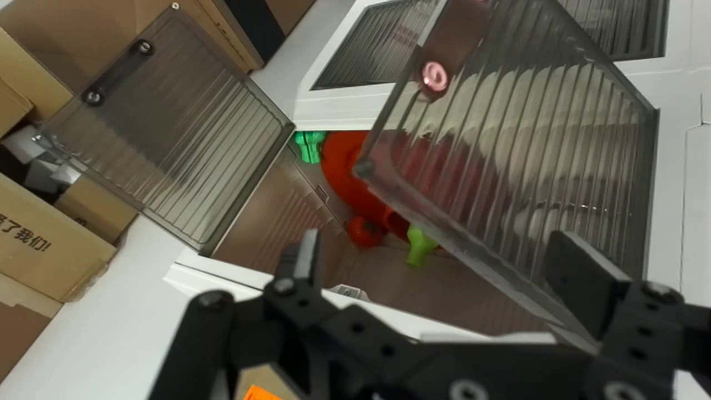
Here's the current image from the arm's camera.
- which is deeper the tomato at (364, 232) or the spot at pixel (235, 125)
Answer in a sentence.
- As for the tomato at (364, 232) and the spot at pixel (235, 125), the farther away is the tomato at (364, 232).
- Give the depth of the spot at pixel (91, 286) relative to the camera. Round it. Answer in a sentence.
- The camera sees the spot at pixel (91, 286) at a depth of 42 in.
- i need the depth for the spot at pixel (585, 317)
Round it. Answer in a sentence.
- Looking through the camera, the spot at pixel (585, 317) is about 5 in away.
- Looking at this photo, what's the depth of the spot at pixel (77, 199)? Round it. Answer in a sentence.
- Relative to the camera, the spot at pixel (77, 199) sits at a depth of 43 in.
